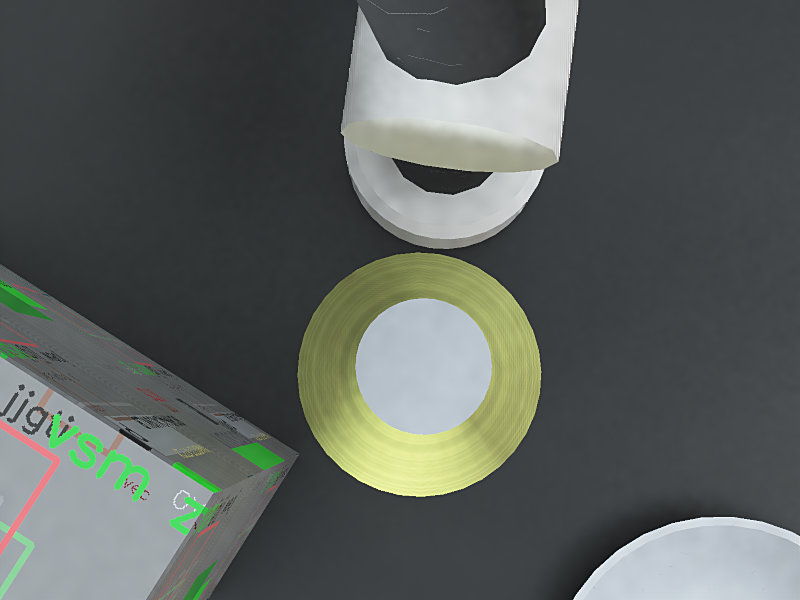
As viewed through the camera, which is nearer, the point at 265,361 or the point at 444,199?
the point at 444,199

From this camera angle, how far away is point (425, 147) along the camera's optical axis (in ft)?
1.047

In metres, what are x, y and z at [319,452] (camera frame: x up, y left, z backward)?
(-0.057, 0.030, -0.462)

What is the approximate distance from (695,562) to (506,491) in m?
0.073

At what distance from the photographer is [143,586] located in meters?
0.254

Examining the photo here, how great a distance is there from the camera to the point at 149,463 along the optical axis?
0.256 m

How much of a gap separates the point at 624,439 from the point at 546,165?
0.173m

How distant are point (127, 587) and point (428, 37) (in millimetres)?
130

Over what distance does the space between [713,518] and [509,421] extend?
15.5 cm

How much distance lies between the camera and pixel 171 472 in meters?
0.256

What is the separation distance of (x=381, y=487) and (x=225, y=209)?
0.179 metres

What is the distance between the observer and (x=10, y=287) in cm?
40.4

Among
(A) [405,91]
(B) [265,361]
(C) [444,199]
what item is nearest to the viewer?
(A) [405,91]

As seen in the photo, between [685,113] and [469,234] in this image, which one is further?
[685,113]

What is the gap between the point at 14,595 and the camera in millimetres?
254

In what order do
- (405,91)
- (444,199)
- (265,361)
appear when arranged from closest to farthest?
(405,91) < (444,199) < (265,361)

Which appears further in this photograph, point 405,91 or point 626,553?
point 626,553

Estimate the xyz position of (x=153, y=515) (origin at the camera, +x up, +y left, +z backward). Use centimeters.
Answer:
(-4.5, 5.1, -25.5)

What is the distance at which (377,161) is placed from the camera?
437 mm

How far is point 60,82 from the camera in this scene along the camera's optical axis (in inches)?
18.69

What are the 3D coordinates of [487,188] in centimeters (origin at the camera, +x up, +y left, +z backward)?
(3.9, -3.1, -43.6)

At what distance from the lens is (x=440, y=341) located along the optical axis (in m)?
0.271

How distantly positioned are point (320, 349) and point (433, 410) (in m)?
0.057
